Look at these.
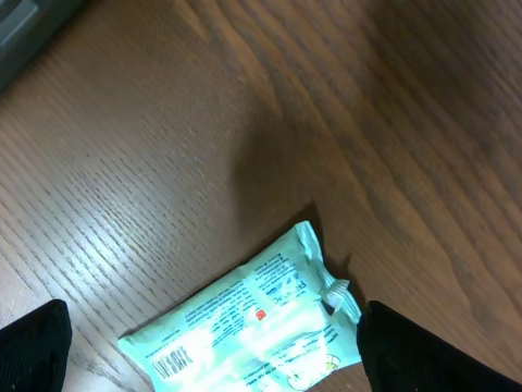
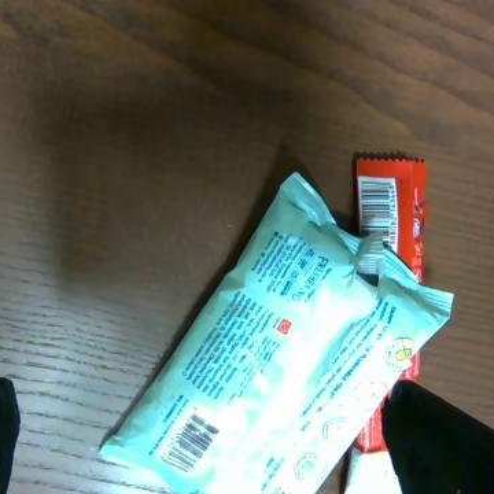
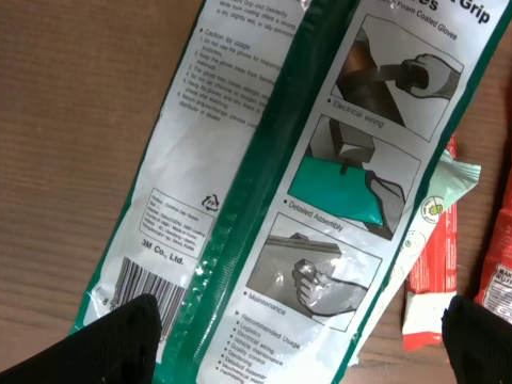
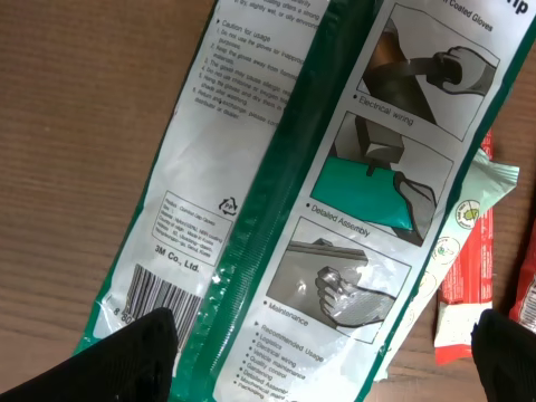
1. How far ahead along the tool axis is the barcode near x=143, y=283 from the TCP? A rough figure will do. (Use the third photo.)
Approximately 56 mm.
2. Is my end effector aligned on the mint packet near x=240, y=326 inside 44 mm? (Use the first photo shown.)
No
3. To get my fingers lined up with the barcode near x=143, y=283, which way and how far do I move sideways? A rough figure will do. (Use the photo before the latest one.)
Close to 72 mm left.
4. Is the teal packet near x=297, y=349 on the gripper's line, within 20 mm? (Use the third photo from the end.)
No
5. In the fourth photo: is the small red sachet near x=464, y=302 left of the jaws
No
